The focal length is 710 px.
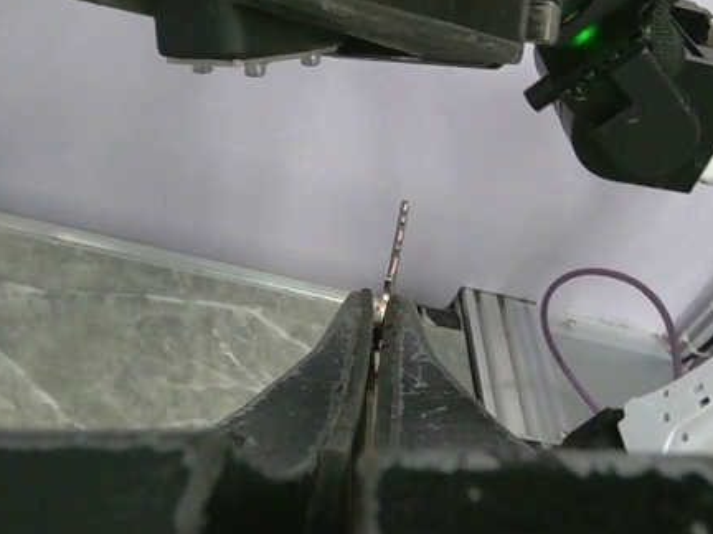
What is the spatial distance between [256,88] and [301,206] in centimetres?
13.4

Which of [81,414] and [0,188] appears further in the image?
[0,188]

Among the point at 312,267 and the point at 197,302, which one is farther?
the point at 312,267

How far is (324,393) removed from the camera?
0.305 ft

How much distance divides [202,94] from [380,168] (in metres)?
0.17

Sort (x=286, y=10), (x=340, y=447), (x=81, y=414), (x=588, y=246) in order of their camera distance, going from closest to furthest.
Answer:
1. (x=340, y=447)
2. (x=286, y=10)
3. (x=81, y=414)
4. (x=588, y=246)

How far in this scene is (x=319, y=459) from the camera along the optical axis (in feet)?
0.23

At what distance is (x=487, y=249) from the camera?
750 millimetres

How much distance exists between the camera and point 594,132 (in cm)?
25.4

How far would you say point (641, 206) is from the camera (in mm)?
713

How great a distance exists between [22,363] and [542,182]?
18.77 inches

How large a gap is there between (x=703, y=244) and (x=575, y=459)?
2.659 feet

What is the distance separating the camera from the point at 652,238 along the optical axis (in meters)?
0.75

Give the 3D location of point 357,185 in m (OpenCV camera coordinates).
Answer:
(0.002, -0.079, 0.686)

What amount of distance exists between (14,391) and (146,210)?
8.57 inches

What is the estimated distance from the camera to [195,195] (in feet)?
2.26

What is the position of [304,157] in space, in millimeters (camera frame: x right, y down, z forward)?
(-47, -102, 662)

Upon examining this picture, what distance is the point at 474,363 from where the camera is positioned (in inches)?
28.05

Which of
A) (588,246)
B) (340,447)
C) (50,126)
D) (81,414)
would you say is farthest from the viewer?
(588,246)

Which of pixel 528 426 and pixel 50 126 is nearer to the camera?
pixel 50 126

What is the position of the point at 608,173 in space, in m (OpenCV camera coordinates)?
(0.098, -0.036, 0.269)

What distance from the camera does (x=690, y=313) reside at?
82.3 cm

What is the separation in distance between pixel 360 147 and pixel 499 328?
0.26 m
